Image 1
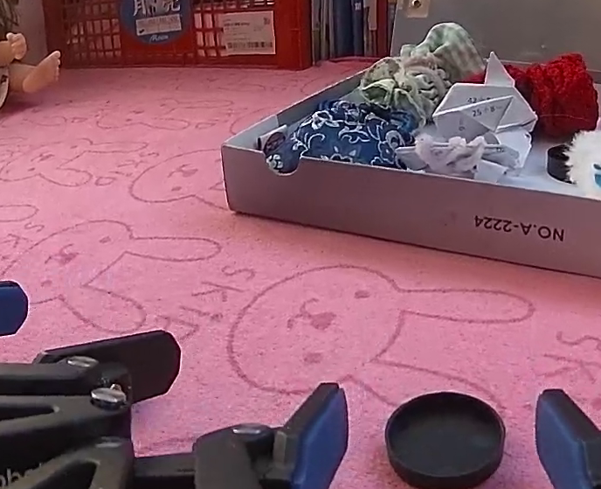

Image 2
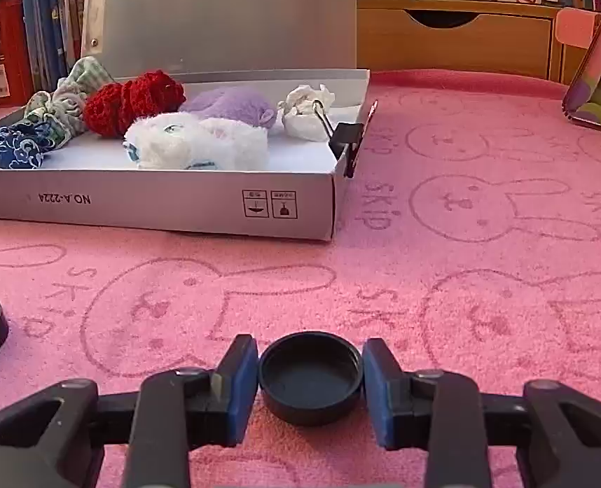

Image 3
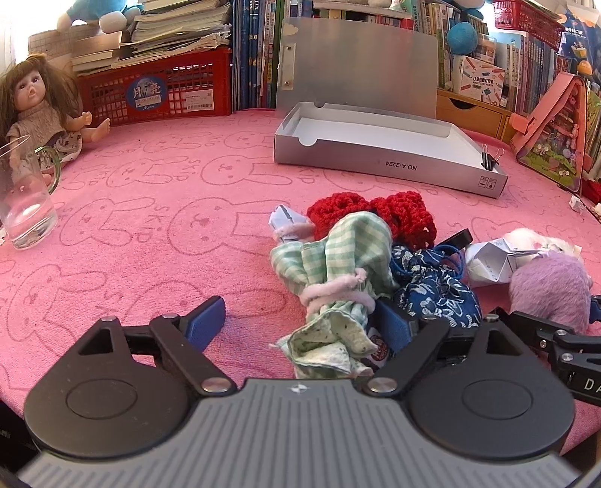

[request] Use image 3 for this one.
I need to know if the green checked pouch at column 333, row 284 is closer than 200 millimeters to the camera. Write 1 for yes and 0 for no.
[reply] 1
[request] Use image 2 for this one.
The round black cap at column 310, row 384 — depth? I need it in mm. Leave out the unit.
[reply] 148
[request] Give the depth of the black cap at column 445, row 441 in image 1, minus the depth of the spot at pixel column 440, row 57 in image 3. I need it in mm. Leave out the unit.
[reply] -327
